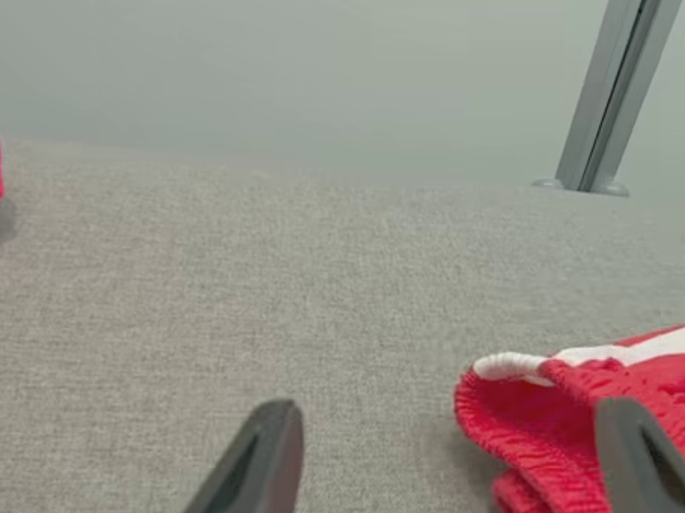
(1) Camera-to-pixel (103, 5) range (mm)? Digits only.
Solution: 634
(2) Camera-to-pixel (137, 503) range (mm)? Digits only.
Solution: 195
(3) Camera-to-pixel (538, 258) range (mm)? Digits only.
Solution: 328
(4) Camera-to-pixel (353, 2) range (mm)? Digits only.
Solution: 635
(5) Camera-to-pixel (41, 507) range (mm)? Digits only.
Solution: 192
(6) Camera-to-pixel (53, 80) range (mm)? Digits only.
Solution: 664
